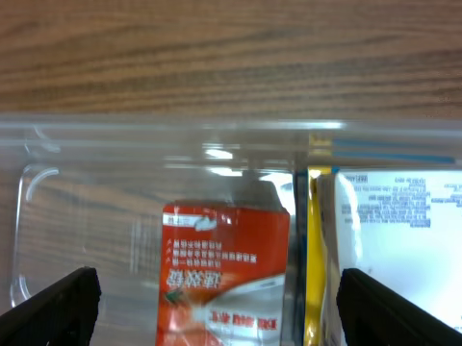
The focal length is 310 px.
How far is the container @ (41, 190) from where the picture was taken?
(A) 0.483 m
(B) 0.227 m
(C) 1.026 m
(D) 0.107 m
B

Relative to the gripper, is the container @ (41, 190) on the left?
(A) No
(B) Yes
B

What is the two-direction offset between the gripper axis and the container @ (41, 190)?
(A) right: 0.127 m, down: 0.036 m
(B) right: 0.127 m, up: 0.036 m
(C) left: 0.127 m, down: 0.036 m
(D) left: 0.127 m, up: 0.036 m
C

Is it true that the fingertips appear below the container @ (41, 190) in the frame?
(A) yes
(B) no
A

